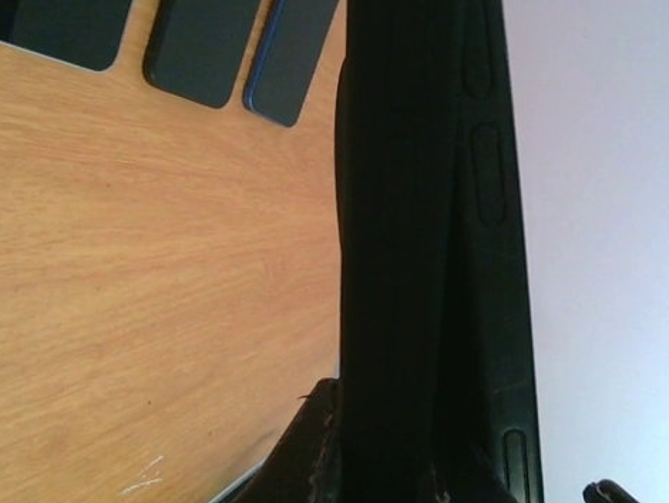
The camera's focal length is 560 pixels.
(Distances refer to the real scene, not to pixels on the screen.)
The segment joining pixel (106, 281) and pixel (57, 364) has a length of 0.05m.
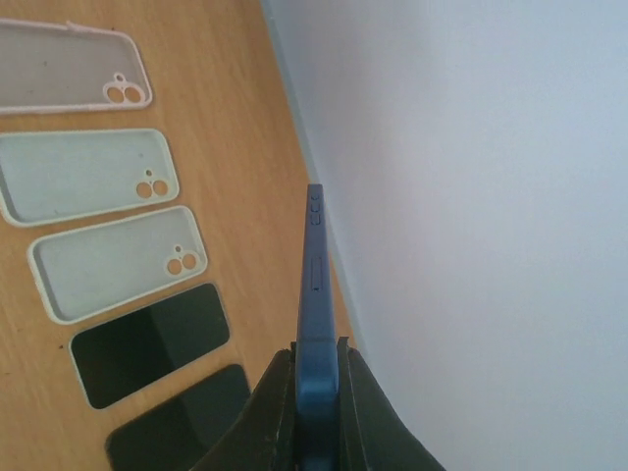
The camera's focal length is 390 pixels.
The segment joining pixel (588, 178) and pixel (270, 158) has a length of 0.35m.
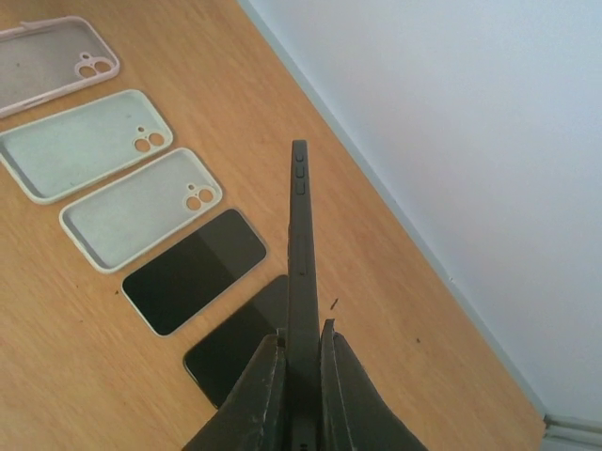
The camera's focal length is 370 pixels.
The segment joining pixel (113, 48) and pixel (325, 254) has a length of 0.35m.
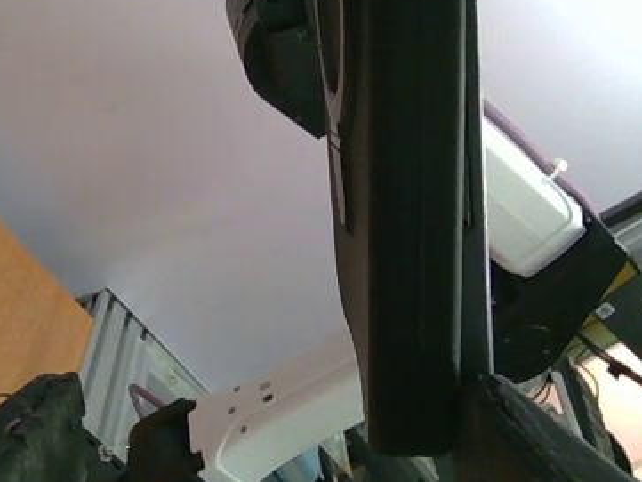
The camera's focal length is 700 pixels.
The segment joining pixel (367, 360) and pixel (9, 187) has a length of 0.71m.
